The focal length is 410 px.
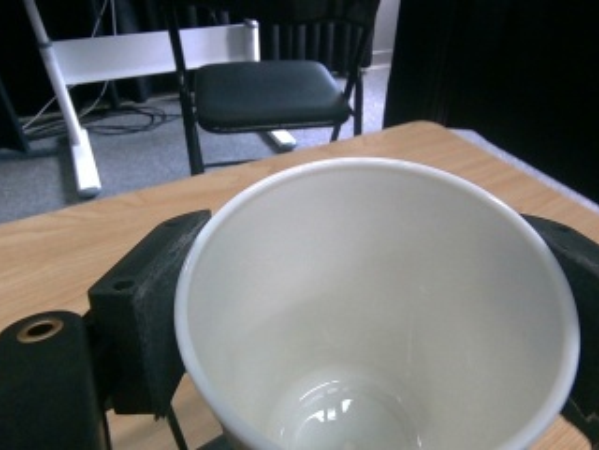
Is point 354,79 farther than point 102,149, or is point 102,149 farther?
point 102,149

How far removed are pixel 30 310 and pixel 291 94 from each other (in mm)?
823

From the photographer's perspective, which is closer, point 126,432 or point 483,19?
point 126,432

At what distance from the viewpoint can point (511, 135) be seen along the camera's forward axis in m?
1.129

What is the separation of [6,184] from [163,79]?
2.755 feet

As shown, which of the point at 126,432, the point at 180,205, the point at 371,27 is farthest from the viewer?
the point at 371,27

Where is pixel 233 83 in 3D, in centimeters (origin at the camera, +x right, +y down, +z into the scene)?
(-16.8, -36.0, 104.5)

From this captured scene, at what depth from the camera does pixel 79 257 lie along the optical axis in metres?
0.312

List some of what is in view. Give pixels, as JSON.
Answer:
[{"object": "cup", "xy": [375, 310]}]

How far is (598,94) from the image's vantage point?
0.903 metres

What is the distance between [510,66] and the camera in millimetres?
1081

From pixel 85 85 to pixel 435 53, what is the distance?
1483mm

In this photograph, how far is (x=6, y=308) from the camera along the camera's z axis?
0.902 feet

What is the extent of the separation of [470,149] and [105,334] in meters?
0.450

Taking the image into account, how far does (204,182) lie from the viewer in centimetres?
39.1

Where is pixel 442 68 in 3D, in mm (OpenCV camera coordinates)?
(433, -472, 1200)

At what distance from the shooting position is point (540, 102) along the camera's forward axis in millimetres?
1032

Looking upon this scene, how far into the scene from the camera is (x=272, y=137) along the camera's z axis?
170.2 centimetres
